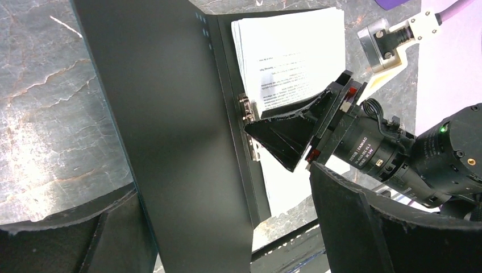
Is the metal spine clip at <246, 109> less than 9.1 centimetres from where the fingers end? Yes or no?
No
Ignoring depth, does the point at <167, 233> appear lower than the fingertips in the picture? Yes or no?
Yes
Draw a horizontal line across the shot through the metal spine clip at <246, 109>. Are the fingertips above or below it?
Below
